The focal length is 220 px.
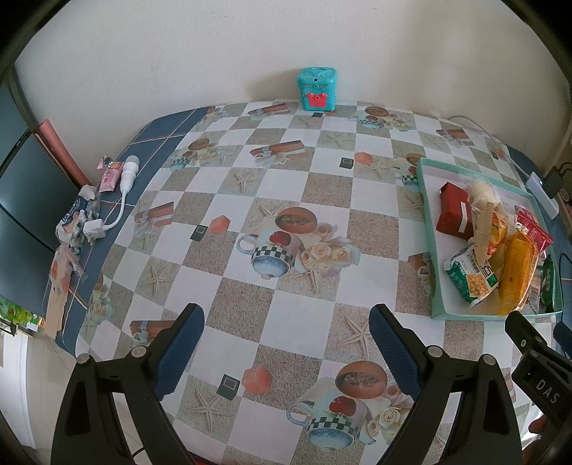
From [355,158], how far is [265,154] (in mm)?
151

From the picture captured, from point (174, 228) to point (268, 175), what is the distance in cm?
16.5

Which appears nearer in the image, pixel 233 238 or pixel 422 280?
pixel 422 280

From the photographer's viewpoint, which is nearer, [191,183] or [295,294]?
[295,294]

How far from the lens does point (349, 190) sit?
0.289 m

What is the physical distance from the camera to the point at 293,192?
0.300 m

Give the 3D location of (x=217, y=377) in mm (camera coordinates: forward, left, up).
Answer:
(194, 71, -139)

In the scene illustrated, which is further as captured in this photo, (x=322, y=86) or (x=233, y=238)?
(x=322, y=86)

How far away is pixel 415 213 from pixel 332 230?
121mm

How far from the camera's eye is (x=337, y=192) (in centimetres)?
29.0

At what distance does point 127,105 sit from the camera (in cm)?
51.6

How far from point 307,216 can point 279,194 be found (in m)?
0.057

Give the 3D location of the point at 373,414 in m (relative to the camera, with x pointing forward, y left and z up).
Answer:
(0.155, -0.086, -0.164)

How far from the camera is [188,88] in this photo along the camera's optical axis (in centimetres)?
46.8

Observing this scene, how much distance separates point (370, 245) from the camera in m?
0.246

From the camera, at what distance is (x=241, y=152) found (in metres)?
0.366

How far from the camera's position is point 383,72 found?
33.3cm

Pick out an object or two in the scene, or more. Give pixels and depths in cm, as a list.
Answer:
- turquoise toy box (317,88): 35.4 cm
- tray (427,229): 23.4 cm
